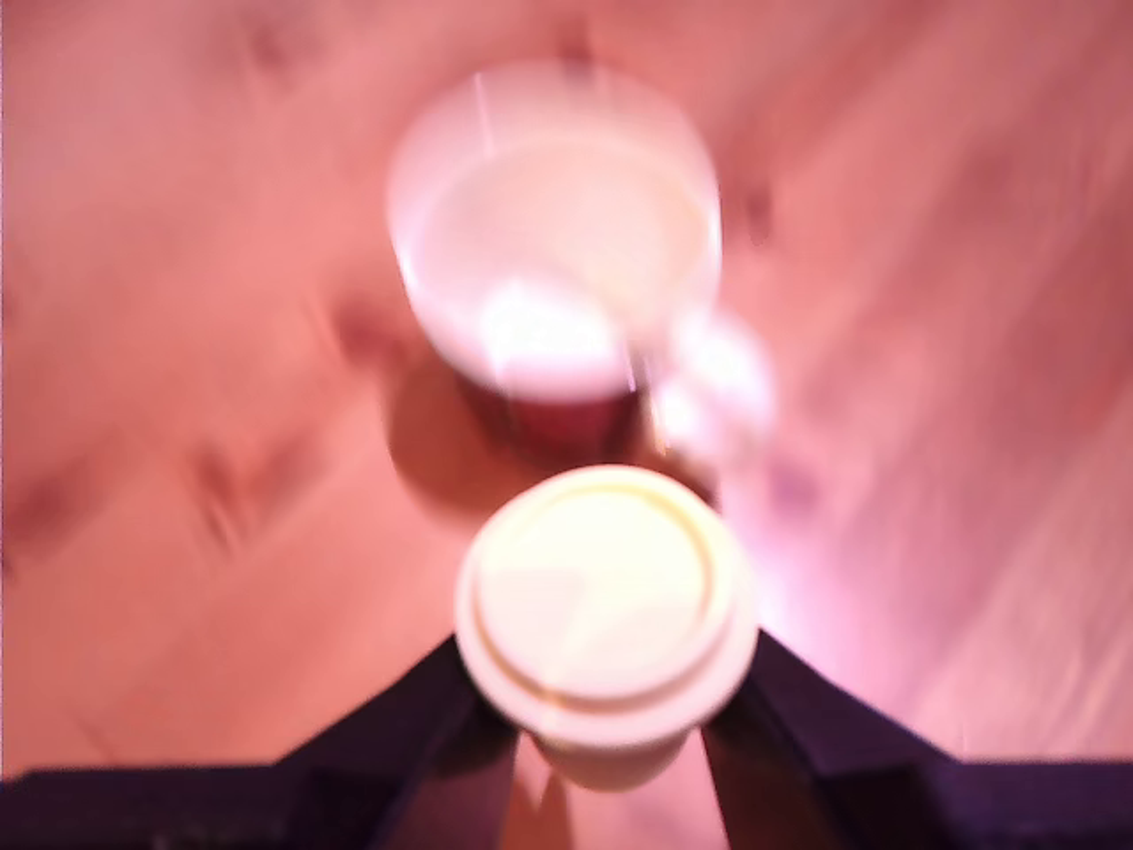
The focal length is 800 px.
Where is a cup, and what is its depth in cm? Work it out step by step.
Position in the image: (608, 594)
Opposite edges: (505, 715), (711, 510)
Size in pixels = sqrt((711 - 505)^2 + (715 - 510)^2) = 291 px
Real size: about 3.1 cm
Depth = focal length * real size / size in pixels = 800 * 3.1 / 291 = 8.5 cm
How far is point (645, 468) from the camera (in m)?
0.262
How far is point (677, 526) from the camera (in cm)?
9.0
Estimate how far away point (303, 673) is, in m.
0.242
